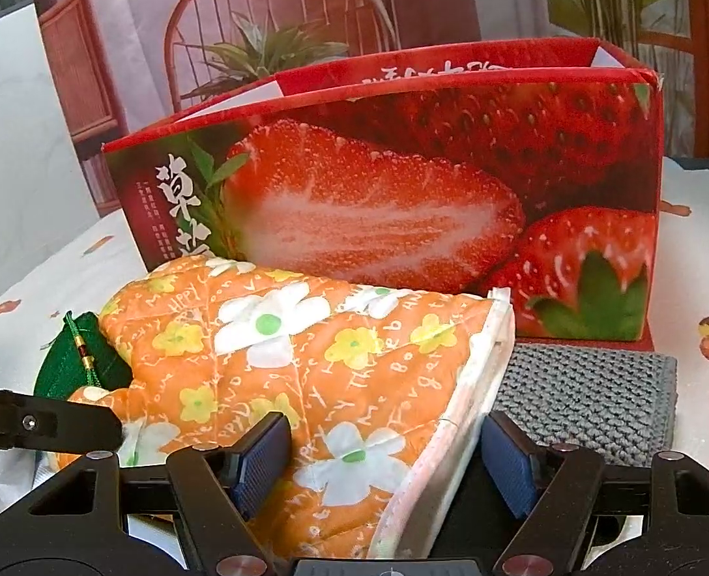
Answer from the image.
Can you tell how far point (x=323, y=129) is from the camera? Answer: Maybe 20.8 cm.
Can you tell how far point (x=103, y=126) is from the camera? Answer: Maybe 83.9 cm.
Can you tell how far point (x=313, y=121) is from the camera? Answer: Maybe 20.7 cm.
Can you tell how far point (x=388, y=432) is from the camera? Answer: Maybe 14.7 cm.
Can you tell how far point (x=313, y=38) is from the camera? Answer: Maybe 62.8 cm.
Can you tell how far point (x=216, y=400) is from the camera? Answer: Maybe 18.0 cm.
